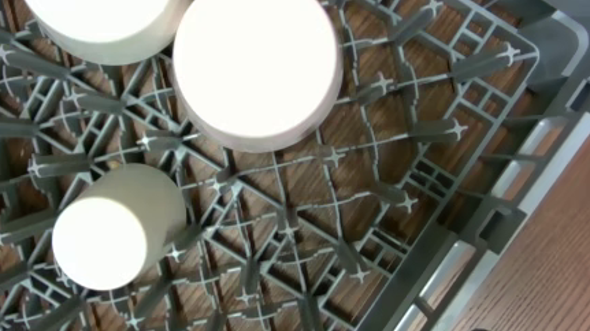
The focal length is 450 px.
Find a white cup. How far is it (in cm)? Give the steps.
Pixel: (118, 224)
Edges: (85, 190), (152, 264)
Size in the image = √((152 - 85)² + (264 - 190)²) = 100 px
Real size ≈ 5.9 cm
Distance = focal length × real size / size in the image = 450 × 5.9 / 100 = 26.6 cm
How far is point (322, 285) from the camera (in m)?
0.36
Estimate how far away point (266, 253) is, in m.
0.36
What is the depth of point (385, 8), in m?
0.33
